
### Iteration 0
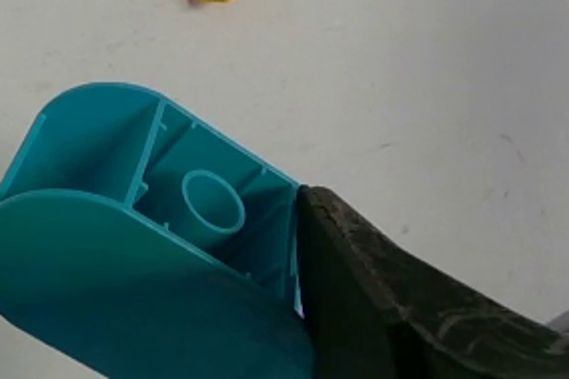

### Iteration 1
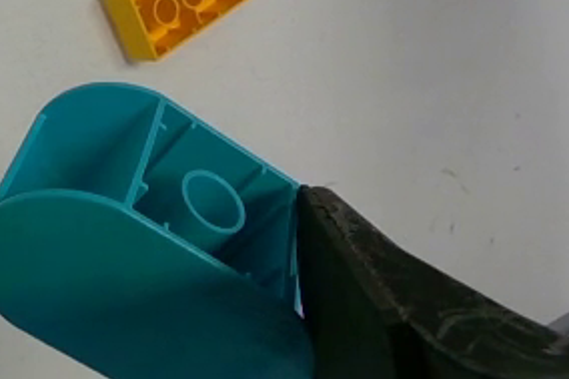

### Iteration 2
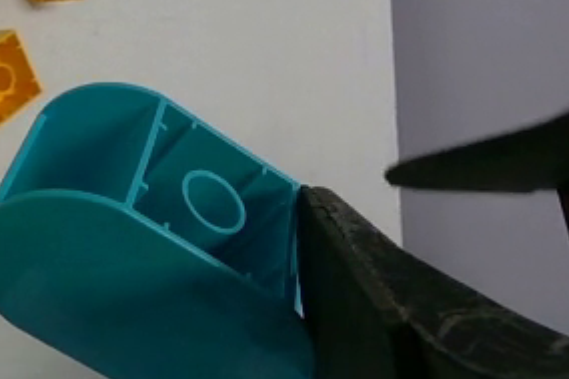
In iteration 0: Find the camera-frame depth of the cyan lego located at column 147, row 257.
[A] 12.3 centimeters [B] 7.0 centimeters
A
